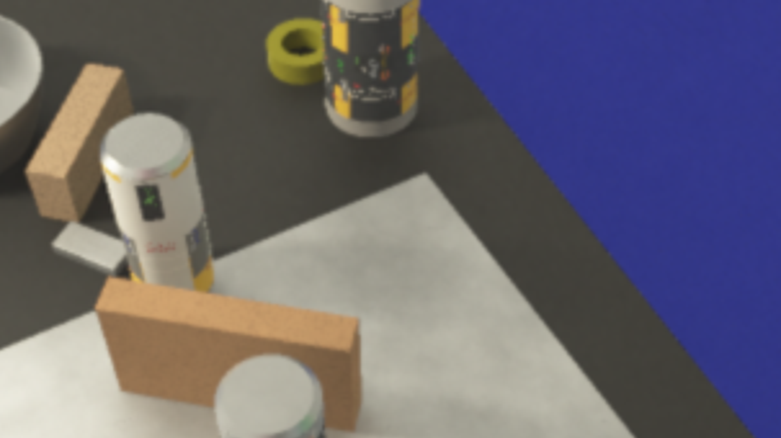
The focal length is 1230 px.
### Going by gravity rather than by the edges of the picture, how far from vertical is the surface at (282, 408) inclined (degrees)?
90°

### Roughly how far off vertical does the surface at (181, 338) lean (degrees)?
0°

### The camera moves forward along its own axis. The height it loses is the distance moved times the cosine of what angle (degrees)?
41°

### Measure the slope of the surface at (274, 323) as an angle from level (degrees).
1°

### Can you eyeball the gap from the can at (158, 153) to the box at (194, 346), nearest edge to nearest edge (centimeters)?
4 cm

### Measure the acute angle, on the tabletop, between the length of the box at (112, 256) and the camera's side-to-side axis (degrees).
26°

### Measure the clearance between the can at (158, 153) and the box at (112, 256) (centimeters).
1 cm

